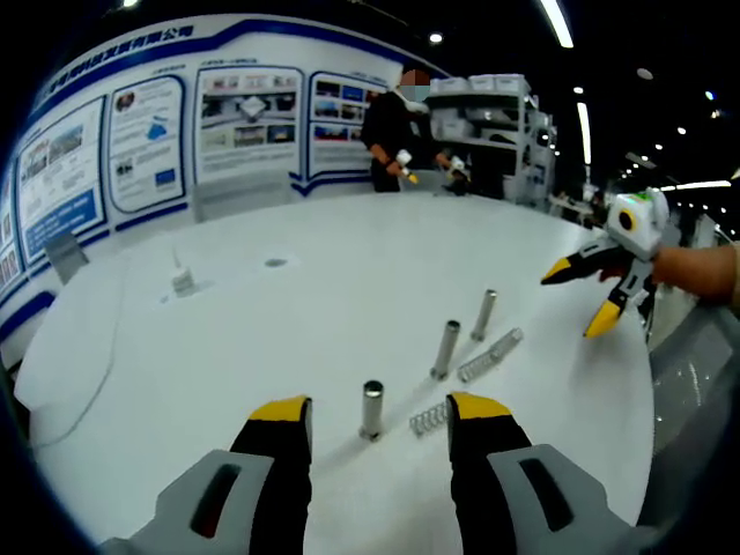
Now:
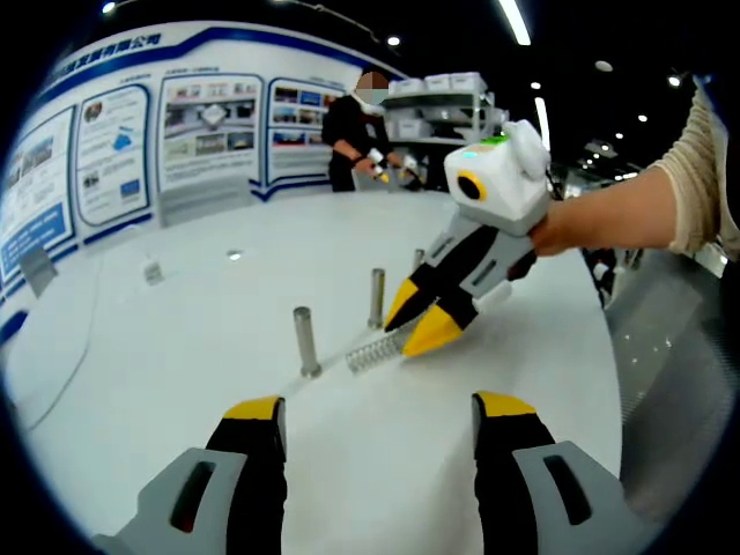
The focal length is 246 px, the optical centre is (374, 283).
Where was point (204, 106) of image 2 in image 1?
[242, 98]
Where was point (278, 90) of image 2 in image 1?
[319, 84]
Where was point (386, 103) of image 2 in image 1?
[429, 101]
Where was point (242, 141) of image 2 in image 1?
[282, 134]
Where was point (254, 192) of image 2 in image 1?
[295, 186]
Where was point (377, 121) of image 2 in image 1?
[421, 120]
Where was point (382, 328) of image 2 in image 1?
[448, 378]
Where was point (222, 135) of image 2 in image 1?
[262, 127]
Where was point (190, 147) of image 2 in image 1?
[228, 138]
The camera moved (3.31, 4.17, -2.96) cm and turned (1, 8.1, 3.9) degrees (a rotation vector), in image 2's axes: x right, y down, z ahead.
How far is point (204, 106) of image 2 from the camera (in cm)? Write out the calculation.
In image 1: (242, 98)
Lens distortion: too large to triangulate
Depth ≈ 119.4 cm
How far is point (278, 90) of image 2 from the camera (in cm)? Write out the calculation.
In image 1: (319, 84)
Lens distortion: too large to triangulate
Depth ≈ 160.4 cm
